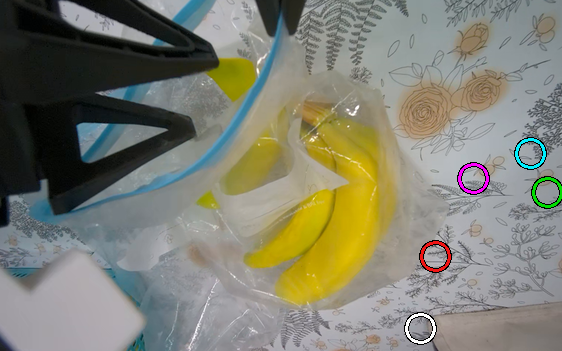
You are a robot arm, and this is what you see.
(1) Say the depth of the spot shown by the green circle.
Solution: 21.7 cm
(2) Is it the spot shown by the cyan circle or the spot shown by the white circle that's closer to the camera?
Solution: The spot shown by the cyan circle
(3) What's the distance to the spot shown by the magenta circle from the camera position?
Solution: 22.3 cm
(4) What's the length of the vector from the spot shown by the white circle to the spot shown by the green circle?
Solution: 20.3 cm
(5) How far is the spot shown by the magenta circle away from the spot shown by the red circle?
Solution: 9.1 cm
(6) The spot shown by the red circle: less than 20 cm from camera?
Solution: No
